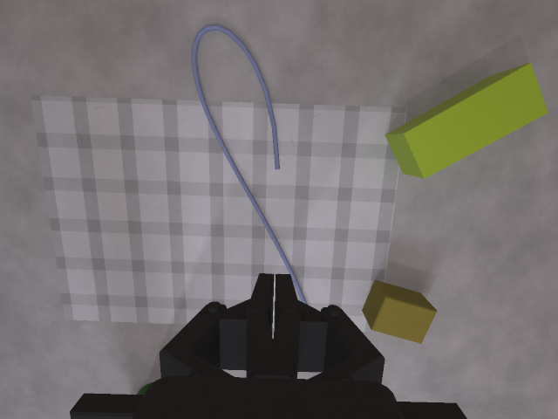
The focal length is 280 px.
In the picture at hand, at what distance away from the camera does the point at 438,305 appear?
369mm

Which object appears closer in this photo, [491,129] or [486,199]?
[491,129]

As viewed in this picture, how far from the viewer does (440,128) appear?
0.269 meters

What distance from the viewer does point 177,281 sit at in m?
0.368

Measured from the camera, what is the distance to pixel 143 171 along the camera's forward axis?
33.6cm

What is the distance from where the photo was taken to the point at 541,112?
26.4 centimetres

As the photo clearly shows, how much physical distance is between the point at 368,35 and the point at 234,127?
0.570 ft

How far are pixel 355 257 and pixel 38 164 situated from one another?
403 millimetres

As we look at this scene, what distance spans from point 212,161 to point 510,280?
0.406 meters

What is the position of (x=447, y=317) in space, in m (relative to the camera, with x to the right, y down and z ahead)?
(0.225, 0.144, 0.373)

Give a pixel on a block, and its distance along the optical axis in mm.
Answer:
(398, 312), 324 mm

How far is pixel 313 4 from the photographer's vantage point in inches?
11.56

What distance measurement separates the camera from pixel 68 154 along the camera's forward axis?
0.333m

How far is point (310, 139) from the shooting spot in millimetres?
324

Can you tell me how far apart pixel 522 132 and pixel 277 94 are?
282mm

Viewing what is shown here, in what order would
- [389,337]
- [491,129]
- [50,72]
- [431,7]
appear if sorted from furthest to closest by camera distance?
[389,337] → [50,72] → [431,7] → [491,129]

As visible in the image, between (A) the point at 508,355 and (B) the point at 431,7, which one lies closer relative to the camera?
(B) the point at 431,7

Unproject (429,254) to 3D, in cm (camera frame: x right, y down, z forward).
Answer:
(19.0, 5.7, 35.4)
